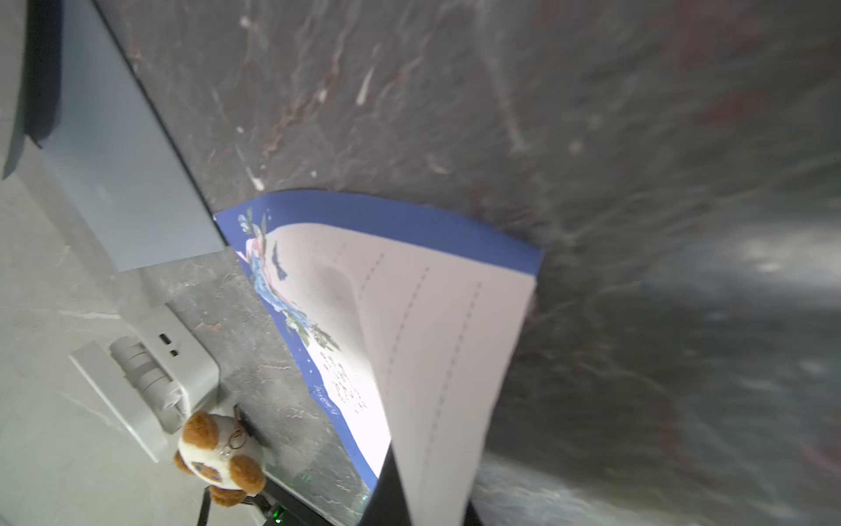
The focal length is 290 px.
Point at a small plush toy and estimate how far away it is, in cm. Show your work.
Position in the image: (220, 455)
Edge pixels: (186, 422), (259, 492)
Size in pixels = sqrt((259 - 186)^2 + (492 - 422)^2) = 101 px
Actual size ≈ 7.6 cm
Distance from the camera = focal length * actual size / size in pixels = 290 * 7.6 / 101 = 21.8 cm
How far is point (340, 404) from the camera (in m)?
0.126
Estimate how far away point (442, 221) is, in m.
0.061
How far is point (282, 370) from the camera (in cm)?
15.3
